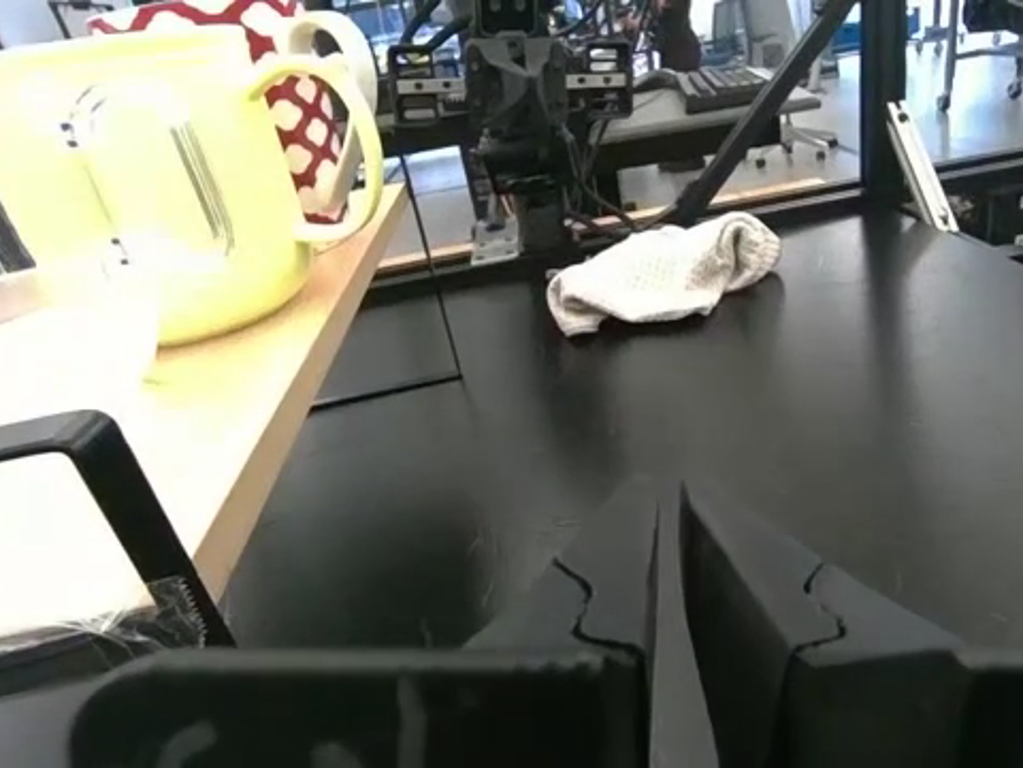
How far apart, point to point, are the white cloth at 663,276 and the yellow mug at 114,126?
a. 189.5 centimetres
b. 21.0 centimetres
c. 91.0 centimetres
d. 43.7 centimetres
d.
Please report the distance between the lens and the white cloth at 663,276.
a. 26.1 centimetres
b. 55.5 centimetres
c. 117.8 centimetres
b.
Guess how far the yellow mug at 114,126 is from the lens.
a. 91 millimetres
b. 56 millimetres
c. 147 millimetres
c.
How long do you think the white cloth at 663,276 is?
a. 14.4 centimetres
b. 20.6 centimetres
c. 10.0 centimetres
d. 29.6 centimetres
b.
